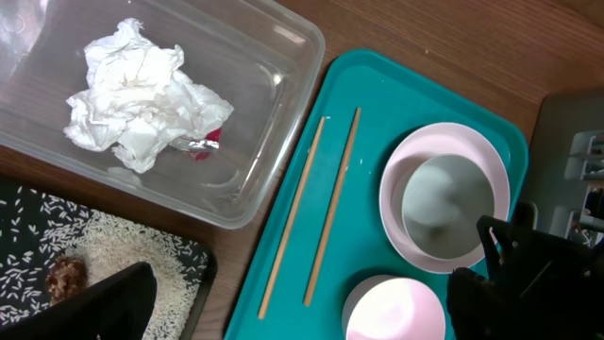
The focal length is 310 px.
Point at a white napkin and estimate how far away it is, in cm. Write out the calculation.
Location: (143, 107)
Opposite edges: (85, 147), (183, 60)
Span in the image = sqrt((183 - 85)**2 + (147 - 60)**2) = 131 px
Physical span ~ 11.5 cm
Distance = focal length * physical span / span in the image = 310 * 11.5 / 131 = 27.2 cm
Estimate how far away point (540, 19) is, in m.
0.438
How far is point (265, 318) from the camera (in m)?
0.344
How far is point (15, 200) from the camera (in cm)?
29.3
